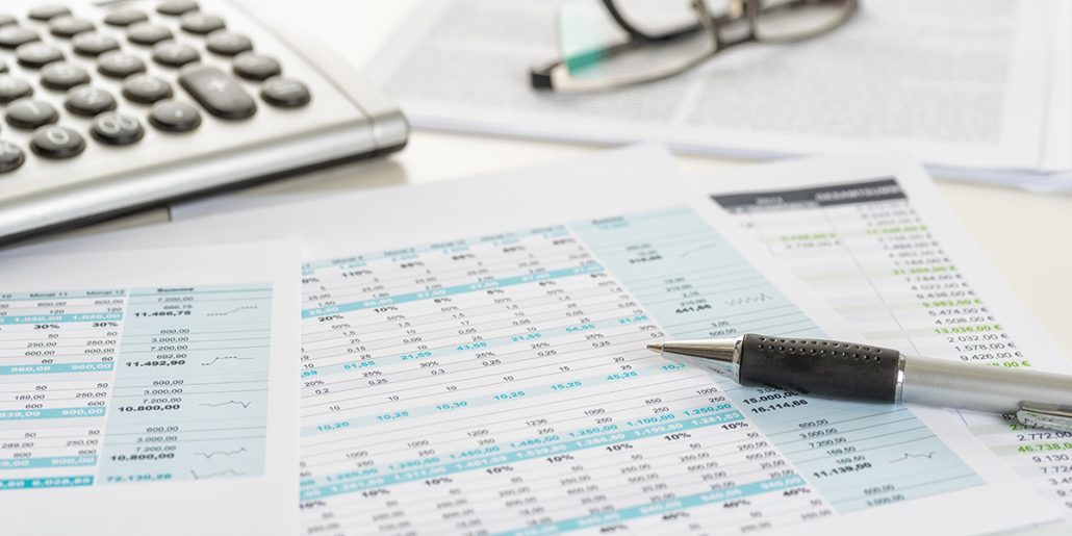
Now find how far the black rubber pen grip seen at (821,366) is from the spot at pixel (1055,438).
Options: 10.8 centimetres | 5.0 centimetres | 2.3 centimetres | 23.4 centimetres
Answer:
5.0 centimetres
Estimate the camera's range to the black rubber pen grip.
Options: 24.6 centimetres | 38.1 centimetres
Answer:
38.1 centimetres
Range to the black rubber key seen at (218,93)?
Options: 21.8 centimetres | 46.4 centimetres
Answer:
46.4 centimetres
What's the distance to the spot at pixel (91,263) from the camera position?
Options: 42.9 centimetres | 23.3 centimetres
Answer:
42.9 centimetres
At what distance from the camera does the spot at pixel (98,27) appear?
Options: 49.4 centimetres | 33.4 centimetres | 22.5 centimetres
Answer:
49.4 centimetres
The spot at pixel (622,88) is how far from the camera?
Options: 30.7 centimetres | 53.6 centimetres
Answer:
53.6 centimetres
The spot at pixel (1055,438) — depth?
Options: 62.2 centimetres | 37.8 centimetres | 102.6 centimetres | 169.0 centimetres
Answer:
37.8 centimetres
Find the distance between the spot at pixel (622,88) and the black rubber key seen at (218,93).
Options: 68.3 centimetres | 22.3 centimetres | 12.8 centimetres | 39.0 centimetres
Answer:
12.8 centimetres
